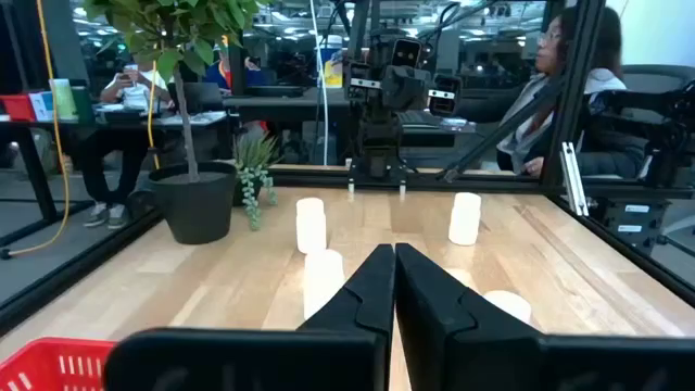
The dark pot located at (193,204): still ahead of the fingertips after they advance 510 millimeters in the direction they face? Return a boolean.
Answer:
False
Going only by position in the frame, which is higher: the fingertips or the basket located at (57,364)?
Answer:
In the frame, the fingertips appear higher than the basket located at (57,364).
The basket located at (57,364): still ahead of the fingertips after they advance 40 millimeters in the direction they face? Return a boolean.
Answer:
True
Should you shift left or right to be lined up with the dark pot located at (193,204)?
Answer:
Confirmed: left.
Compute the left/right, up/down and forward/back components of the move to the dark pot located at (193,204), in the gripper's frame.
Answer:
It's 221 millimeters to the left, 111 millimeters down and 340 millimeters forward in the gripper's frame.
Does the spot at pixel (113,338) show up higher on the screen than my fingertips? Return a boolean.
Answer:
False.
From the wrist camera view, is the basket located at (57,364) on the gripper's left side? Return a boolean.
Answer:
True
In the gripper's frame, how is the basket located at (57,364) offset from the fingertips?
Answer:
Using the gripper's own axes, the move from the fingertips to the basket located at (57,364) is 220 millimeters to the left, 140 millimeters down and 96 millimeters forward.
